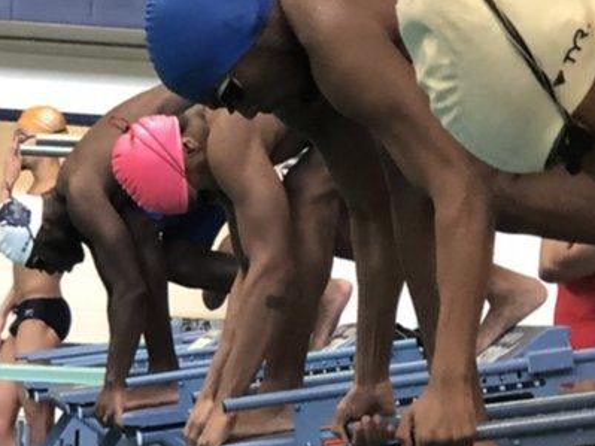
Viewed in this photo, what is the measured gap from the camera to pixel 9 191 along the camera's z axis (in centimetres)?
977

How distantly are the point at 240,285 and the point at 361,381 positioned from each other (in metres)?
1.27

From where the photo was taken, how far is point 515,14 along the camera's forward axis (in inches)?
74.2

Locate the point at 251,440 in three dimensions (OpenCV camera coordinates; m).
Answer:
(-0.11, 0.52, 4.86)

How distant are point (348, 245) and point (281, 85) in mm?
2567

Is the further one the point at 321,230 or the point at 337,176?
the point at 321,230

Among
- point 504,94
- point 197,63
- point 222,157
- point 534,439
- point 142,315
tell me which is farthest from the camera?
point 142,315

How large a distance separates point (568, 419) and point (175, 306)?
8.28 m

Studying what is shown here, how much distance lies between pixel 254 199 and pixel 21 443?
4.60 metres

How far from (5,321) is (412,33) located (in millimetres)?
7662

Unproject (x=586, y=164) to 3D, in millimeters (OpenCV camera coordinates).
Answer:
(287, -58, 1993)

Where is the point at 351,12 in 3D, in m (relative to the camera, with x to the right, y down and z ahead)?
(0.10, -0.39, 3.72)

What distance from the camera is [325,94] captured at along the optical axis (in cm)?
378

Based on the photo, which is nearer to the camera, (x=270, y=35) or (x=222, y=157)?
(x=270, y=35)

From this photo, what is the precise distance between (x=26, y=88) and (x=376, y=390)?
24.3 feet

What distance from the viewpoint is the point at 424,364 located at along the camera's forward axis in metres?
5.17

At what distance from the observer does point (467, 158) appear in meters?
3.36

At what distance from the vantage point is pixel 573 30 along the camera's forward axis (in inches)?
74.6

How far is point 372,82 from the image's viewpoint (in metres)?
3.56

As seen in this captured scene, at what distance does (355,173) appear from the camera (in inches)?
166

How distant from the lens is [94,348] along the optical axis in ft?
28.9

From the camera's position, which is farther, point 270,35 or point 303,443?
point 303,443

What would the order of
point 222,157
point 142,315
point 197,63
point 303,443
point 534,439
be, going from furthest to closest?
point 142,315
point 222,157
point 303,443
point 197,63
point 534,439
